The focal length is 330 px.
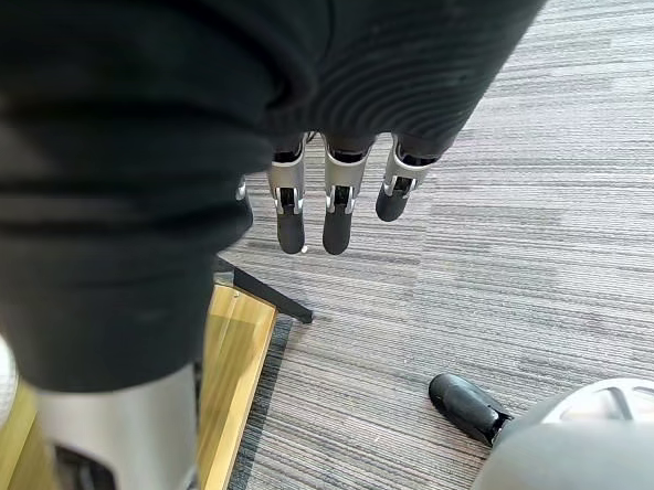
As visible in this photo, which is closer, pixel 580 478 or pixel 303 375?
pixel 580 478

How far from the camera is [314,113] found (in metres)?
0.067

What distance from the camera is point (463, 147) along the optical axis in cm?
68.6

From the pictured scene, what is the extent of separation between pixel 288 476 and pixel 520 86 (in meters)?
0.854

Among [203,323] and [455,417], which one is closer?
[203,323]

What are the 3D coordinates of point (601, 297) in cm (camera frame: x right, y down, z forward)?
(40.9, 7.9, 51.0)

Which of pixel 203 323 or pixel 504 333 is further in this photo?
pixel 504 333

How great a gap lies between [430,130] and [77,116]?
0.228ft

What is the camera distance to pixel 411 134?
83 millimetres

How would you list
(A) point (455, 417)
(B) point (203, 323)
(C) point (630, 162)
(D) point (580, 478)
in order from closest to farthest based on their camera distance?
(B) point (203, 323), (D) point (580, 478), (A) point (455, 417), (C) point (630, 162)

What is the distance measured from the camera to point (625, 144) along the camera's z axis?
58.3cm

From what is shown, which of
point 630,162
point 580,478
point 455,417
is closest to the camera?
point 580,478

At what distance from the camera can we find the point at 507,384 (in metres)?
0.506

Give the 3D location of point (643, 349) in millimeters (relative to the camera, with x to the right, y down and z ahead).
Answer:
(439, 145, 468)

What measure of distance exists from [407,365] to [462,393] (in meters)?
0.094

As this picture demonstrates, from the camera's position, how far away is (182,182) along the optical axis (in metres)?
0.045

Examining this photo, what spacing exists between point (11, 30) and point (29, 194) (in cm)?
1.7

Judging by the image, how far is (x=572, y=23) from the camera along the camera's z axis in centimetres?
70.6

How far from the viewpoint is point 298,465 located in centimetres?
56.3

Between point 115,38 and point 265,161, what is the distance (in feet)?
0.092

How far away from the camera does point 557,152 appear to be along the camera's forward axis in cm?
61.7

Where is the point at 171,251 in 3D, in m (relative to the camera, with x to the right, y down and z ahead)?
(-0.022, 0.001, 0.048)

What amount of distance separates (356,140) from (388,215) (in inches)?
3.32
